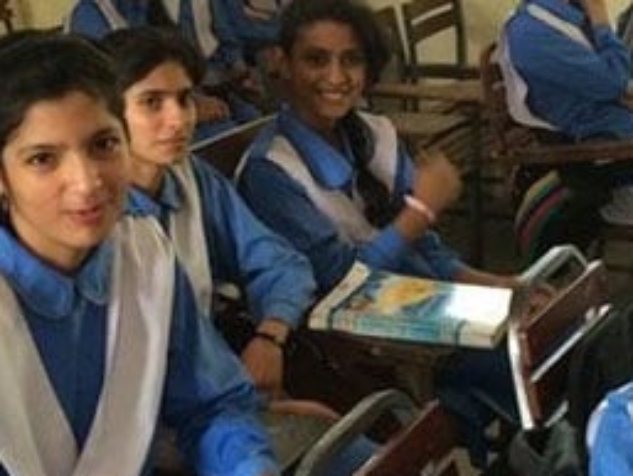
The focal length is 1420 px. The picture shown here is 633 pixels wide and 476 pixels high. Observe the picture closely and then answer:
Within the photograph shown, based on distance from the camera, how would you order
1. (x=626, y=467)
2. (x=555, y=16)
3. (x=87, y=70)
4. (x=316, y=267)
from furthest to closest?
(x=555, y=16), (x=316, y=267), (x=87, y=70), (x=626, y=467)

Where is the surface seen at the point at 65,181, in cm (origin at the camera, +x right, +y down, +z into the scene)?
(-30, -7, 167)

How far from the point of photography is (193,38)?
5.41 meters

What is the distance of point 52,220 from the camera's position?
1.68 m

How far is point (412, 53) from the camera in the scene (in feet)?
16.4

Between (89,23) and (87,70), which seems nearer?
(87,70)

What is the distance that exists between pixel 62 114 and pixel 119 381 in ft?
1.11

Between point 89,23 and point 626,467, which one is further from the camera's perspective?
point 89,23

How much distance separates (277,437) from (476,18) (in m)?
3.67

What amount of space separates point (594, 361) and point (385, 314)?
599mm

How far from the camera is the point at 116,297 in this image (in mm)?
1773

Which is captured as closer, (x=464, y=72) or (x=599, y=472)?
(x=599, y=472)

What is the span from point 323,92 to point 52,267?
139cm

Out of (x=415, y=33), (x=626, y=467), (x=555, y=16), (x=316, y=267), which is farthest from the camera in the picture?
(x=415, y=33)

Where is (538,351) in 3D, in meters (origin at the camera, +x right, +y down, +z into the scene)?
(0.33, 0.17, 2.12)

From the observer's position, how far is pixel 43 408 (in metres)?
1.65

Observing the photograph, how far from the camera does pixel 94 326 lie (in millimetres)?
1757

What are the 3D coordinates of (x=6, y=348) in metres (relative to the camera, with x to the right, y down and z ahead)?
(-0.35, 0.13, 1.60)

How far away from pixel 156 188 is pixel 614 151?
4.69 ft

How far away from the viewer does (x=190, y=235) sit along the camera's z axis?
266 centimetres

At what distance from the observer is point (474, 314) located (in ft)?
7.81

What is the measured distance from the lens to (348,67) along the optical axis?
118 inches

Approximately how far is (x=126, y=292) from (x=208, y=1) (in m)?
3.92
